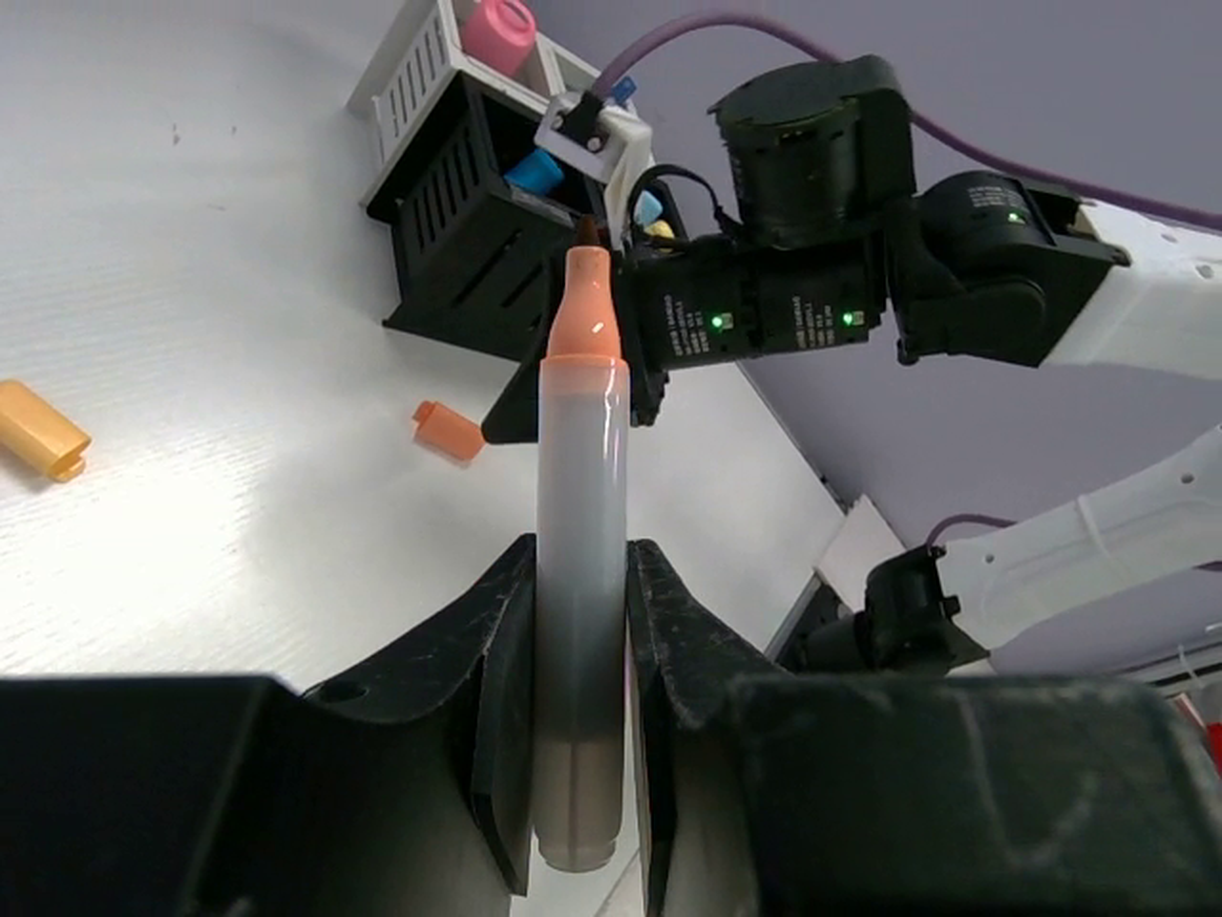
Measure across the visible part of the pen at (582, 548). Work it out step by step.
Actual span ≈ 1.4 cm
Endpoints: (537, 547), (625, 549)
Apparent span = √((625 - 537)² + (549 - 547)²) = 88 px
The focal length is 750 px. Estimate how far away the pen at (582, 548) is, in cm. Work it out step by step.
Distance = focal length · actual span / apparent span = 750 · 1.4 / 88 = 11.9 cm
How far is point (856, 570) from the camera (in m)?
0.75
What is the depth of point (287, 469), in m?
0.39
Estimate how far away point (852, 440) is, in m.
0.83
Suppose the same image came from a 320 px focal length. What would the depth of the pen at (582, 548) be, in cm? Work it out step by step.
Distance = focal length · actual span / apparent span = 320 · 1.4 / 88 = 5.1 cm
